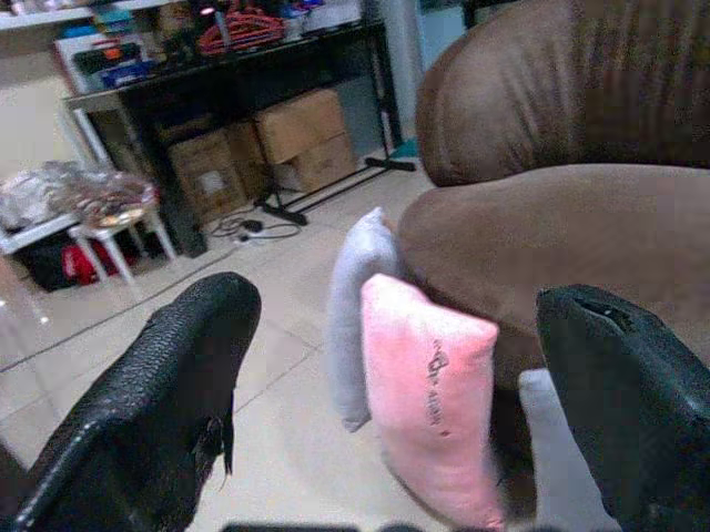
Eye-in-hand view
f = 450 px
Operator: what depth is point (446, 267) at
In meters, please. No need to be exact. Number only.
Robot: 0.70
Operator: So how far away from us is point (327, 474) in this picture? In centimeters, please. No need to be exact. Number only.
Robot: 86
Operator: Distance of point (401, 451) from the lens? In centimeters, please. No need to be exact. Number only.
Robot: 73
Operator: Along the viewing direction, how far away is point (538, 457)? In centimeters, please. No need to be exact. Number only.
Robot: 49
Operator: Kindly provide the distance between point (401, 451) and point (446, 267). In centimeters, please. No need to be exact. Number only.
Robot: 31
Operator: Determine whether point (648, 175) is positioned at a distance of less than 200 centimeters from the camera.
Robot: yes
